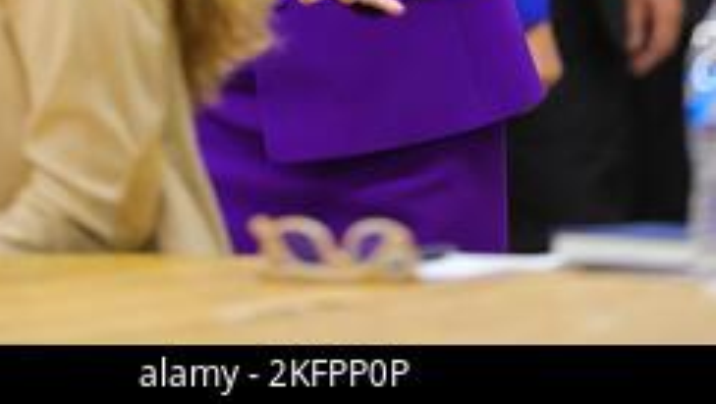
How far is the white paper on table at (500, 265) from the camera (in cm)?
386.9
